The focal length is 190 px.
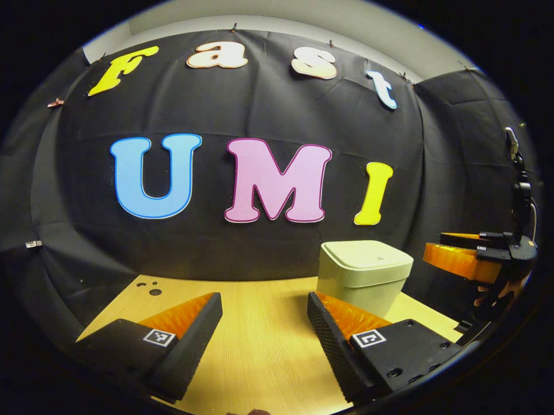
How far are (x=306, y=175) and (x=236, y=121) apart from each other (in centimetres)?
30.5

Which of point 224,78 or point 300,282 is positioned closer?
point 224,78

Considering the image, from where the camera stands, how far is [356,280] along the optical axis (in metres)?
0.31

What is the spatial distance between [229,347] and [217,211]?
467mm

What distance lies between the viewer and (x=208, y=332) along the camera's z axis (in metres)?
0.09

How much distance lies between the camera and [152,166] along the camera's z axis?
1.546 feet

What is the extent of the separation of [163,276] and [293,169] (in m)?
0.72

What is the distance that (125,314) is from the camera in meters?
0.34

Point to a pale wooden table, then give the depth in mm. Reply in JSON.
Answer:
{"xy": [261, 340], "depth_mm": 374}

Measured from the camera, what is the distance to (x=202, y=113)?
19.05 inches

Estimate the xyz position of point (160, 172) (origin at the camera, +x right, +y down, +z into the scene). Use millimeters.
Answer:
(-359, -130, 483)

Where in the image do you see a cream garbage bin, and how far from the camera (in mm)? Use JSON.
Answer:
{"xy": [362, 276], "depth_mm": 310}

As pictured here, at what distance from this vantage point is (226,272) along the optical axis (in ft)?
2.17

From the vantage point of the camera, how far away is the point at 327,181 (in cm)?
63.6

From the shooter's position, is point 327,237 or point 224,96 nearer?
point 224,96

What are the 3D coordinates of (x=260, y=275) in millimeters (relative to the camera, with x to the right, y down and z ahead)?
(-62, 308, 691)

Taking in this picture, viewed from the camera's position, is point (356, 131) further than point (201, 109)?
Yes

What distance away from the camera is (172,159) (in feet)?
1.60

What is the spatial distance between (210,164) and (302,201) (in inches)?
13.00
